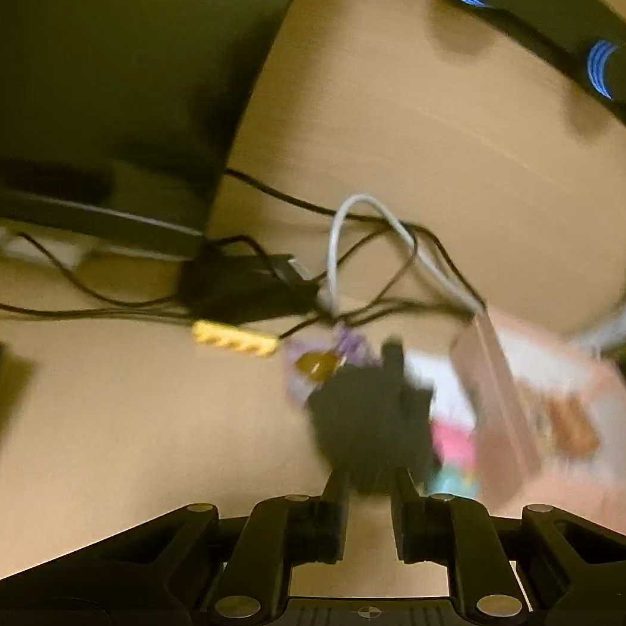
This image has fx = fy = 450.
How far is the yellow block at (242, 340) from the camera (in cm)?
33.9
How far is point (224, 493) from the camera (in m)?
0.238
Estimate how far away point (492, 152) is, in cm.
36.7
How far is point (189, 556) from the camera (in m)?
0.071
